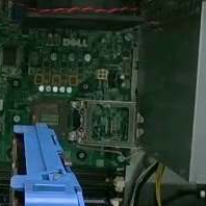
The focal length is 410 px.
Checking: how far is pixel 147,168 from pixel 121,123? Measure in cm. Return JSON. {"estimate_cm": 5.6}
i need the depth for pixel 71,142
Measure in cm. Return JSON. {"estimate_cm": 45.1}
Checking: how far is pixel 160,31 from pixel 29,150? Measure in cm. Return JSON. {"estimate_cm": 23.6}
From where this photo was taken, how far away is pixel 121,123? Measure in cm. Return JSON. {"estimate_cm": 46.0}
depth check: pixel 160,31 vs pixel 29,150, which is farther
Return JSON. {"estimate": "pixel 160,31"}
